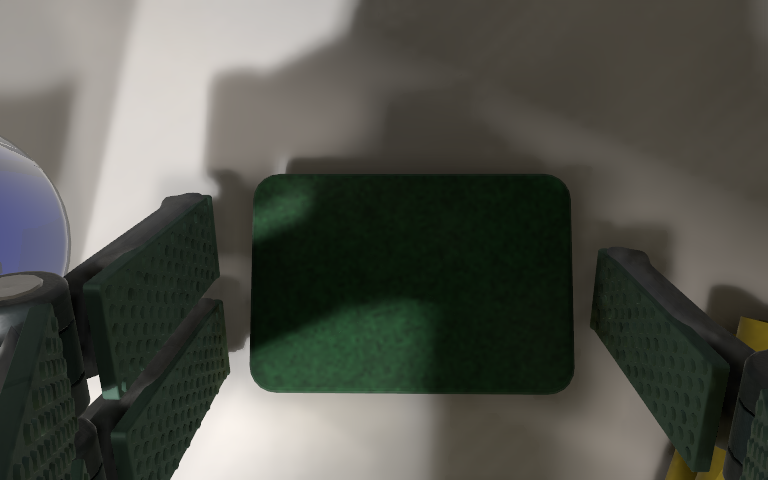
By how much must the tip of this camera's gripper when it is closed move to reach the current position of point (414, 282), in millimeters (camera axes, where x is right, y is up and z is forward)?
(2, 8, 4)

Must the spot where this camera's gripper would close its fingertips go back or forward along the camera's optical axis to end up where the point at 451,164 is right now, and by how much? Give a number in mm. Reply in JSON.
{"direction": "forward", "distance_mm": 40}

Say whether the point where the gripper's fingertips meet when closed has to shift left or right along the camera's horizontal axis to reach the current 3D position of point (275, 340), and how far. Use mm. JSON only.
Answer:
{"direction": "left", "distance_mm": 38}

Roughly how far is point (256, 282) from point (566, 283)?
9.1cm

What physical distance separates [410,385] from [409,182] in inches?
2.33

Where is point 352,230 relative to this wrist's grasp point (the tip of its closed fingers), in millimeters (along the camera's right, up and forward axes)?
(-16, 23, 6)

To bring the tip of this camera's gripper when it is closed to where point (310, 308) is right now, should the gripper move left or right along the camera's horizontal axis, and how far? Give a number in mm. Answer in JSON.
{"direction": "left", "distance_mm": 28}

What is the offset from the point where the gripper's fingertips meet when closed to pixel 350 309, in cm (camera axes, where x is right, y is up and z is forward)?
(-1.6, 0.0, 0.4)

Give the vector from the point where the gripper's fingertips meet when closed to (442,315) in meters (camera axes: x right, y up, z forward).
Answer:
(0.011, -0.002, 0.003)

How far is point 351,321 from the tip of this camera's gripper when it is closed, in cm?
1.7

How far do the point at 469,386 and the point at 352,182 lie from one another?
6.9 centimetres

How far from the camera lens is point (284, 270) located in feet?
0.592

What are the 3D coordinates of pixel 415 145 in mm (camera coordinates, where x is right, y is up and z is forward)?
(11, 33, 215)

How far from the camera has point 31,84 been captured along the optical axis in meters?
0.221

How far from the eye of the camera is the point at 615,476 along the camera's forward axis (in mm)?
204

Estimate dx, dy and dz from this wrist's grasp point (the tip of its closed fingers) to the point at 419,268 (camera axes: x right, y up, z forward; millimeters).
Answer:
(4, 12, 5)

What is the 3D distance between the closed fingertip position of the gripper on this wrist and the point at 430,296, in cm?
0.9

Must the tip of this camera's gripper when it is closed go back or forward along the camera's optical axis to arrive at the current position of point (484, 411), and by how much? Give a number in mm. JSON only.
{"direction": "forward", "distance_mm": 32}

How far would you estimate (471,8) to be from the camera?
0.219 m

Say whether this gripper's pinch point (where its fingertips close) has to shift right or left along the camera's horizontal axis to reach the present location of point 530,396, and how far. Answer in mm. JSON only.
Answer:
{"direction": "right", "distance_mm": 43}
